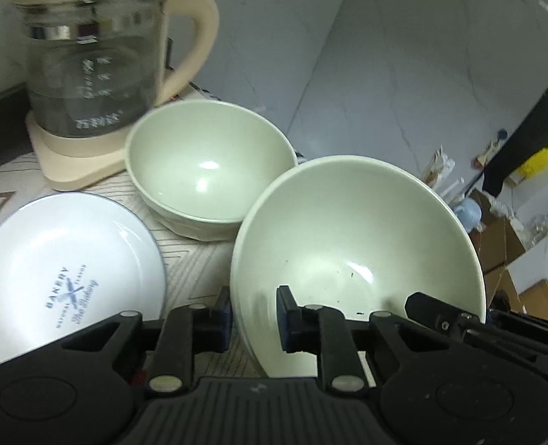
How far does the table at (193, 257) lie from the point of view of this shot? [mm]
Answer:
Approximately 271 millimetres.
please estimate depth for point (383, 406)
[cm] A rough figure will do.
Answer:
Estimated at 5 centimetres.
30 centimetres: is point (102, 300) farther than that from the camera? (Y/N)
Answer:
N
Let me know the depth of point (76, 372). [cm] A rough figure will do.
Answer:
Maybe 5 centimetres.
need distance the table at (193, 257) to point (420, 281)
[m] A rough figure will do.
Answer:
0.19 metres
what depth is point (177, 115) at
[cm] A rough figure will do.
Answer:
The depth is 28 centimetres.
